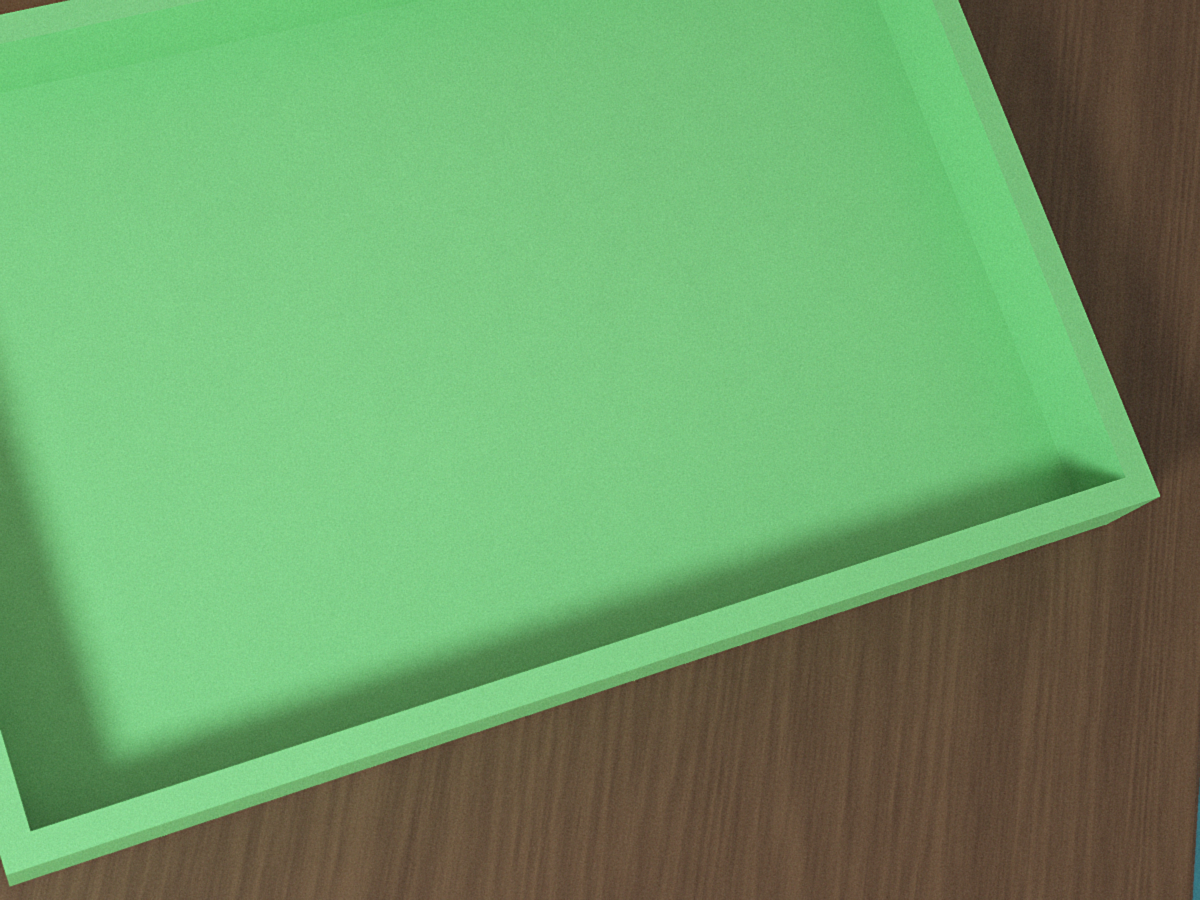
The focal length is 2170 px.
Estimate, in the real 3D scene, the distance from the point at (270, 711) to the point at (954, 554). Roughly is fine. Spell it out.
Seventeen centimetres.
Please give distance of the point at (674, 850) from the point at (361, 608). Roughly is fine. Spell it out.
Ten centimetres.
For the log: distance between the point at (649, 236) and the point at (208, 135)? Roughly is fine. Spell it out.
Twelve centimetres.
